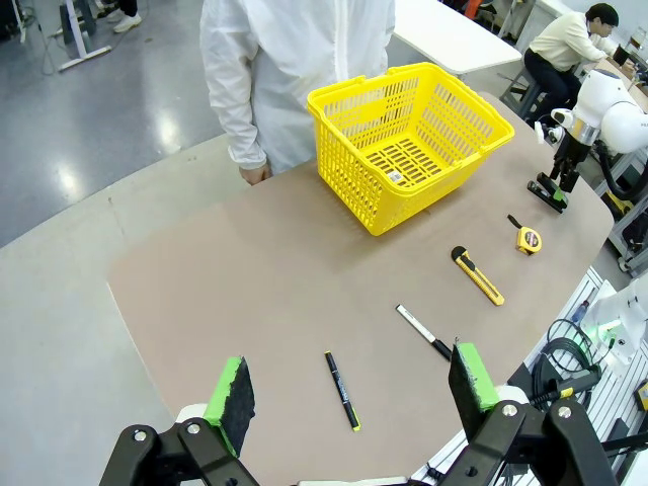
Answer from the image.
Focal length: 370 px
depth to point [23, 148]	1802 mm
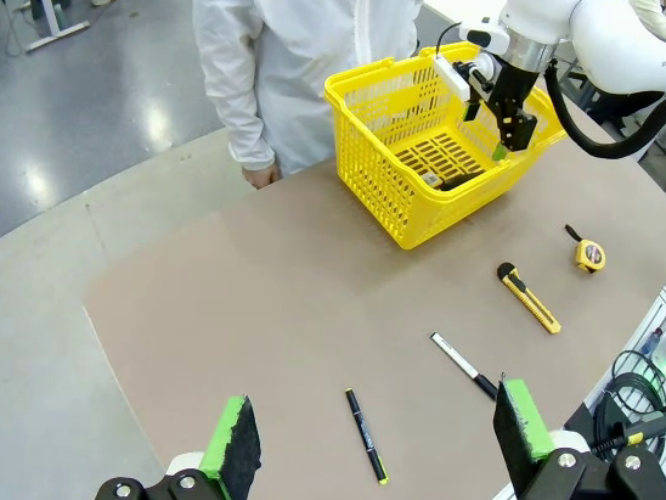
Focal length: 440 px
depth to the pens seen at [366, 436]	530 mm
